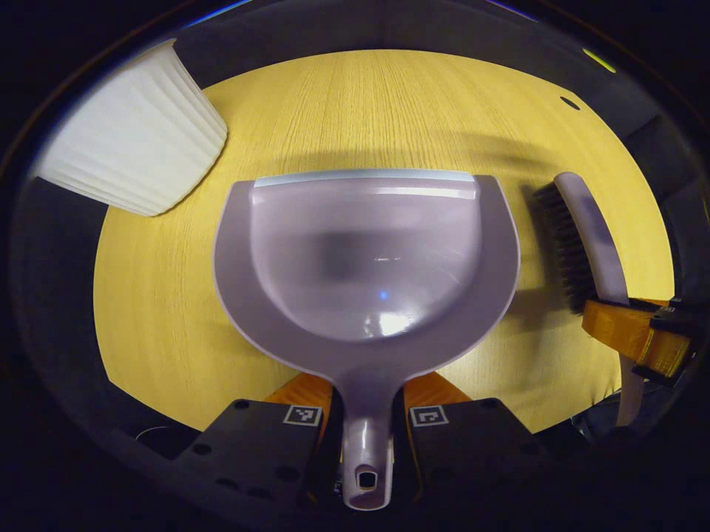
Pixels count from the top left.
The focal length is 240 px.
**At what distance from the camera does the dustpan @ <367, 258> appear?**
15.4 centimeters

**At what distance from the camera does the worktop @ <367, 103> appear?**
20.0 centimeters

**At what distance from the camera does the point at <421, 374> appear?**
10.7 centimeters

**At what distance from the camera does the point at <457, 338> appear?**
12.0 centimeters

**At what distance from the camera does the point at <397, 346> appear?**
13.1 centimeters

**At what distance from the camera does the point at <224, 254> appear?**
13.5 centimeters

